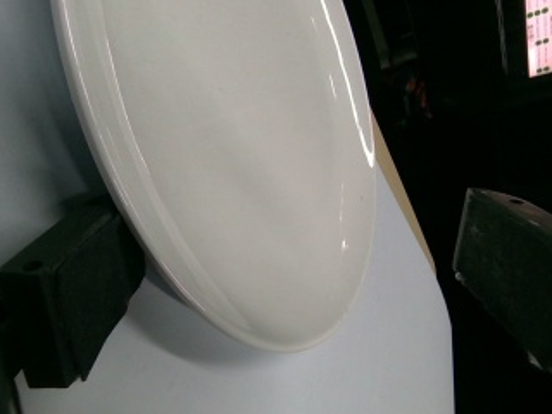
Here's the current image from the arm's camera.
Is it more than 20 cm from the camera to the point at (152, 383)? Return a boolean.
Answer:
false
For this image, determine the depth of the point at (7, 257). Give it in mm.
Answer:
about 74 mm
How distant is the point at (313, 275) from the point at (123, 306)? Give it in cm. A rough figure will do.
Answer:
about 11 cm
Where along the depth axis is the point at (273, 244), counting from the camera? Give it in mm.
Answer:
about 155 mm
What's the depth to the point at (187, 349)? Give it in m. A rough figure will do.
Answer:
about 0.11 m
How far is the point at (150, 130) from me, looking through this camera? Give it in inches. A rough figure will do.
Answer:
about 4 in
